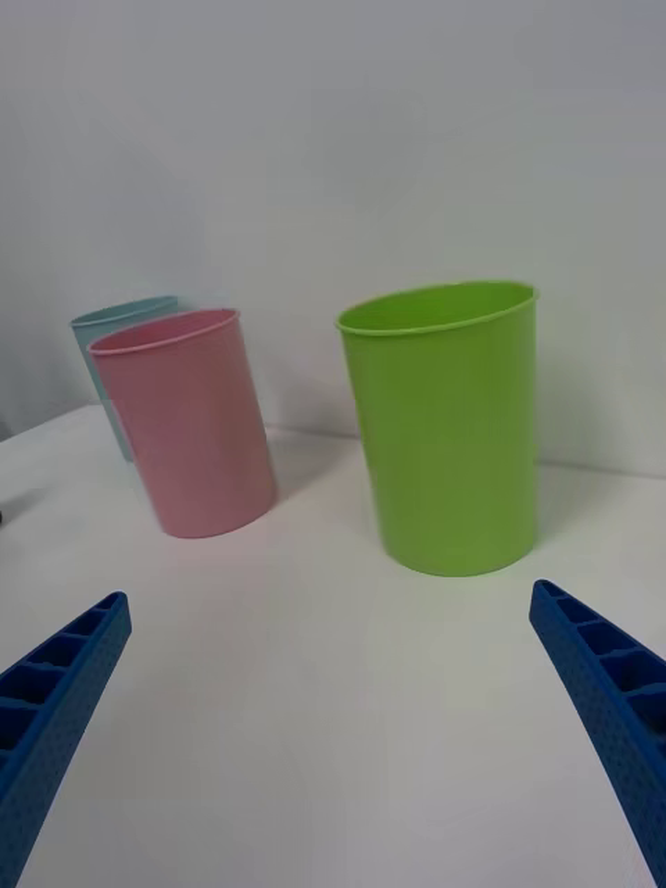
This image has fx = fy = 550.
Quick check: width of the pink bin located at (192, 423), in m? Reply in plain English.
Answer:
For the pink bin located at (192, 423), the width is 0.141 m.
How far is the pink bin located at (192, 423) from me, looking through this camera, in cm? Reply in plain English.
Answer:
In camera coordinates, the pink bin located at (192, 423) has a depth of 53.7 cm.
